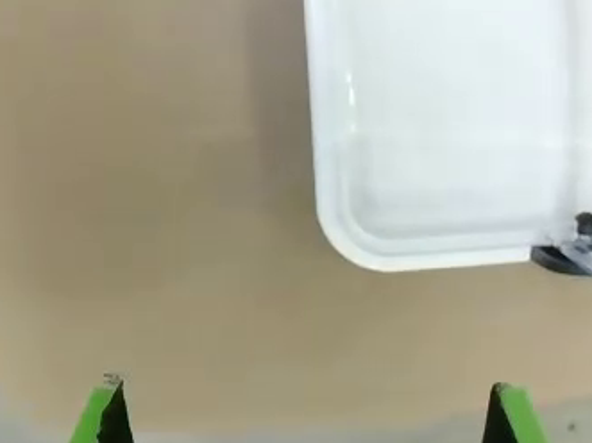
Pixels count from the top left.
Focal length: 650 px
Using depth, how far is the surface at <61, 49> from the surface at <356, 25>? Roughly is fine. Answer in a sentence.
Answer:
A string stretched from the surface at <61, 49> to the surface at <356, 25> would measure 7 inches.
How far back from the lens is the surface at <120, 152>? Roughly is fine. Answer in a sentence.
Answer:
From the look of it, the surface at <120, 152> is 15 inches from the camera.
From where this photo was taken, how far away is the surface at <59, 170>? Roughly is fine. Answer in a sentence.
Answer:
The surface at <59, 170> lies at roughly 15 inches from the camera.
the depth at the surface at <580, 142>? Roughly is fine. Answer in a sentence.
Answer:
The distance from the camera to the surface at <580, 142> is 15 inches.
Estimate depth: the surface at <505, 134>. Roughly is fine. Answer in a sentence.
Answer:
From the lens, the surface at <505, 134> is about 15 inches away.
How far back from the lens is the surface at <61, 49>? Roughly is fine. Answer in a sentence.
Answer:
The surface at <61, 49> appears at a camera distance of 14 inches.
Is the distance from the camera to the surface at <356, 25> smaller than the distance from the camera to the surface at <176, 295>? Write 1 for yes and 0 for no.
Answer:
1
